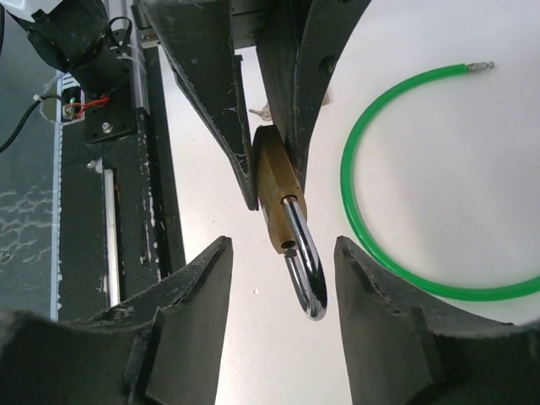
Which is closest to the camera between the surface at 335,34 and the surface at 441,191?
Depth-wise, of the surface at 335,34 and the surface at 441,191, the nearer is the surface at 335,34.
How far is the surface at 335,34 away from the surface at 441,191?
The Euclidean distance from the surface at 335,34 to the surface at 441,191 measures 32.6cm.
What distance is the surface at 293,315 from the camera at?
The picture puts the surface at 293,315 at a depth of 36.9cm.
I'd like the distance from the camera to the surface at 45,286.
The estimated depth of the surface at 45,286 from the camera is 42.6cm.
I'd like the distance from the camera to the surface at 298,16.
Relative to the camera, the surface at 298,16 sits at a depth of 11.5cm.
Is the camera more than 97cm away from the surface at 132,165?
No.
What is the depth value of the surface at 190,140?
The surface at 190,140 appears at a camera distance of 47.7cm.
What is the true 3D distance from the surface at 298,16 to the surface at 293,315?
The surface at 293,315 lies at a distance from the surface at 298,16 of about 30.9cm.
